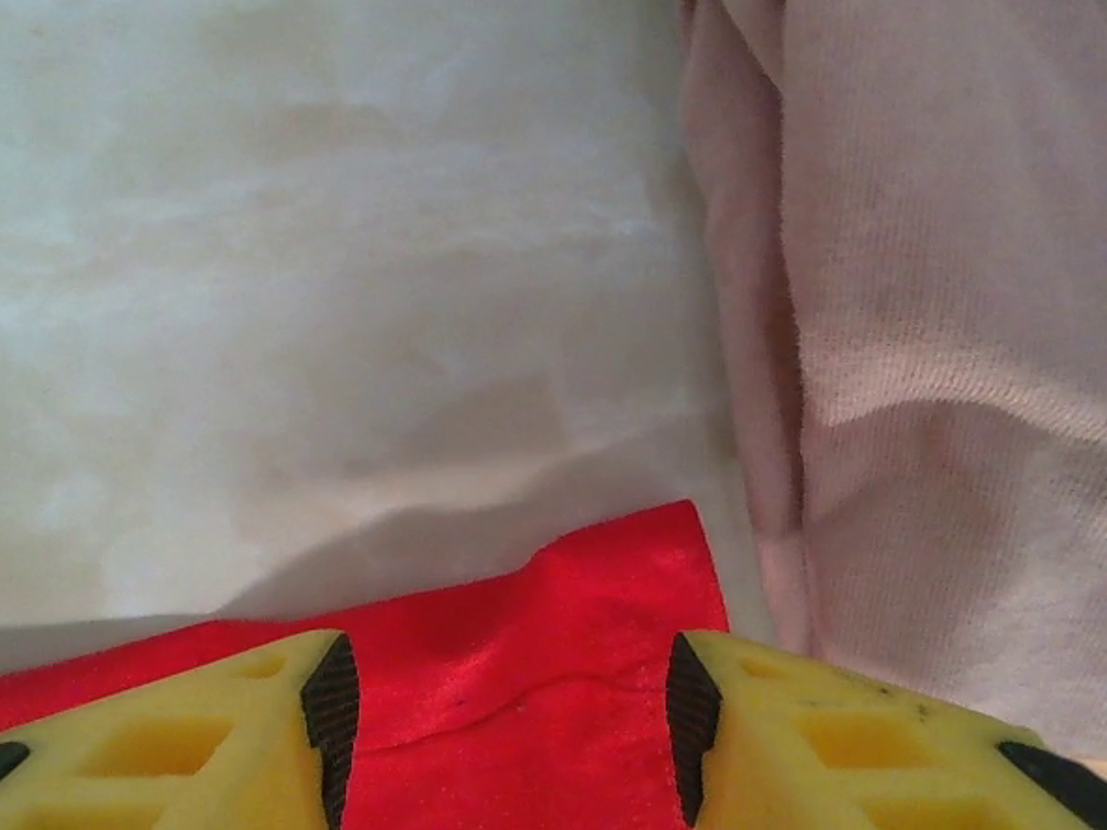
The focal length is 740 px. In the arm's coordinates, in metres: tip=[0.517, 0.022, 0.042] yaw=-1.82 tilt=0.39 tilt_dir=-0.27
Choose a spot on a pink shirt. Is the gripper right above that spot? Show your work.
Pink shirt: pixel (958, 307)
Going straight down, the gripper lands at: (510, 593)
Offset right in the image ≈ 0.051 m
Offset up in the image ≈ 0.045 m
Image right, in the arm's axes = (cos(yaw), sin(yaw)) = (cos(-1.82), sin(-1.82)) = (-0.247, -0.969)
Image up, in the arm's axes = (-sin(yaw), cos(yaw)) = (0.969, -0.247)
Move = offset right × image right + offset up × image up = 0.051 × (-0.247, -0.969) + 0.045 × (0.969, -0.247) = (0.031, -0.061) m
New position = tip + move = (0.517, 0.022) + (0.031, -0.061) = (0.548, -0.039) m
Length of the move = √(0.031² + (-0.061)²) = 0.068 m
Lined up (within 0.02 m)? 0.068 ≥ 0.02, so no
